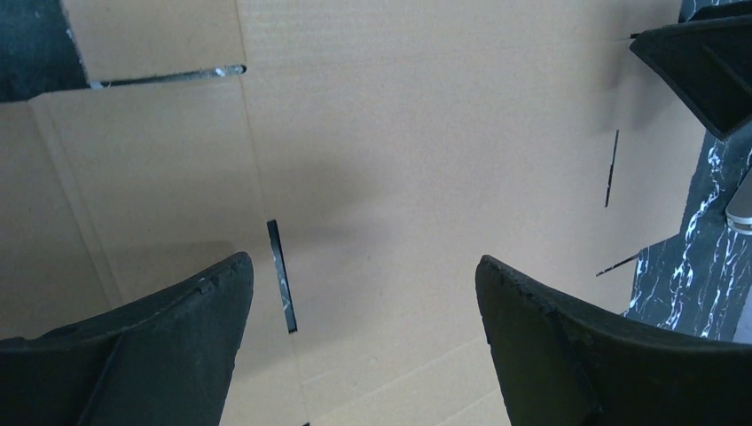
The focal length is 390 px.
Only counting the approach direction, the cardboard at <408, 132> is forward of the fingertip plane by 0.07 m.
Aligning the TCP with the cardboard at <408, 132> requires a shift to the right.
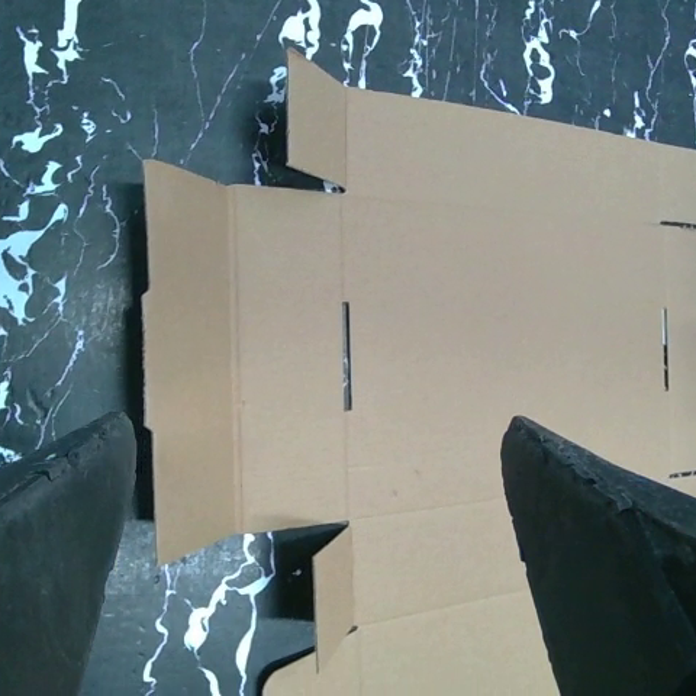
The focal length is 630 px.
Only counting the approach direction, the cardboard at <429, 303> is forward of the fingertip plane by 0.18 m.
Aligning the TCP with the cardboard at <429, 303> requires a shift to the right.
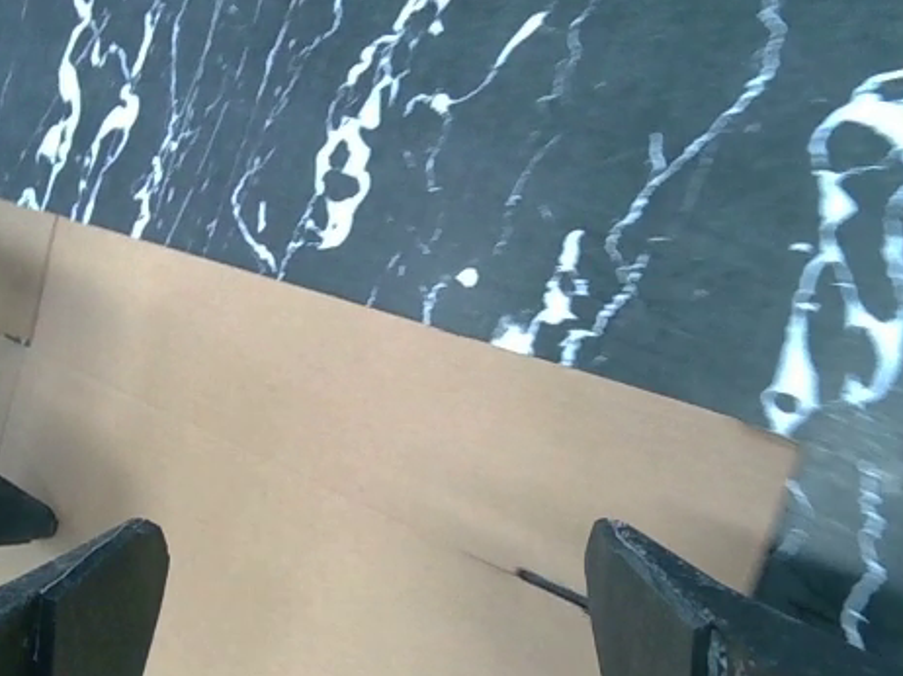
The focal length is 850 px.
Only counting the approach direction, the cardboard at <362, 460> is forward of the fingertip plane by 0.08 m.
